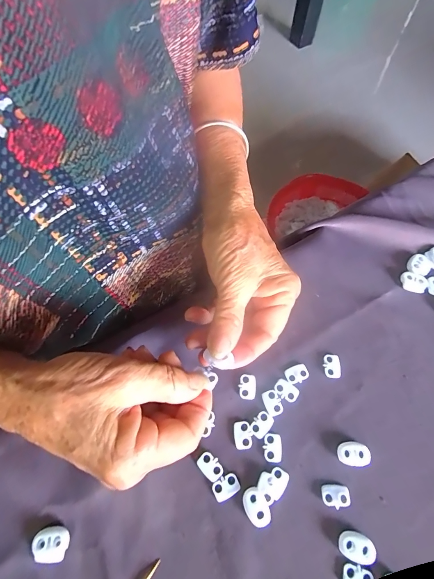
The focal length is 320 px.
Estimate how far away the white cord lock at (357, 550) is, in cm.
20.8
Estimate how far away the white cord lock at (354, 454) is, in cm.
23.2
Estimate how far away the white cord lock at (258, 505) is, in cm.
21.8
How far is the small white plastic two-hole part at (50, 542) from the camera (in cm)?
20.7
